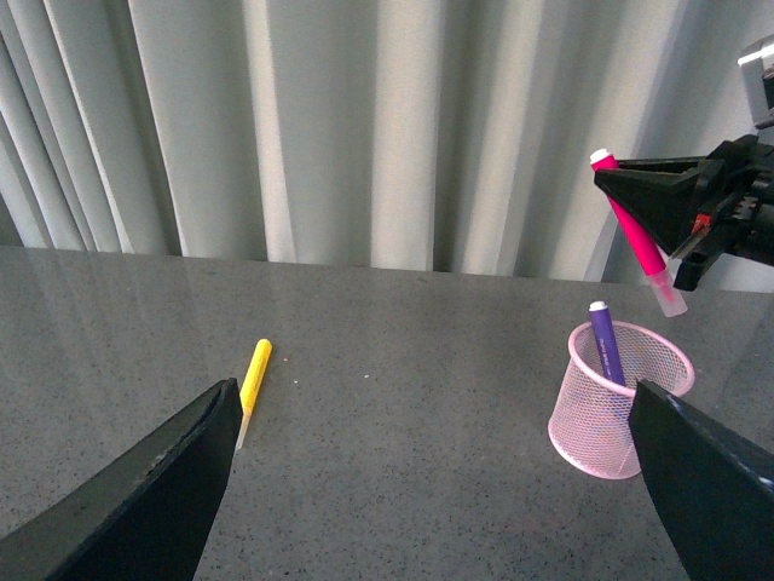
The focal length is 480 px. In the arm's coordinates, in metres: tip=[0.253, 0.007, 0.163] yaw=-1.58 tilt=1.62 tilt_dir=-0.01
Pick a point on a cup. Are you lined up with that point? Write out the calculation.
Cup: at (605, 424)
Going straight down, the gripper lands: below the picture
Offset right in the picture ~ 0.158 m
Offset up in the picture ~ 0.192 m
Picture right, in the arm's axes = (cos(yaw), sin(yaw)) = (cos(-1.58), sin(-1.58)) = (-0.009, -1.000)
Picture up, in the arm's axes = (-sin(yaw), cos(yaw)) = (1.000, -0.009)
Move = offset right * picture right + offset up * picture up = 0.158 * (-0.009, -1.000) + 0.192 * (1.000, -0.009) = (0.191, -0.160) m
Goal = tip + move = (0.253, 0.007) + (0.191, -0.160) = (0.444, -0.153) m
Length of the move = sqrt(0.191**2 + (-0.160)**2) = 0.249 m
Lined up (within 0.02 m)? 0.249 >= 0.02, so no
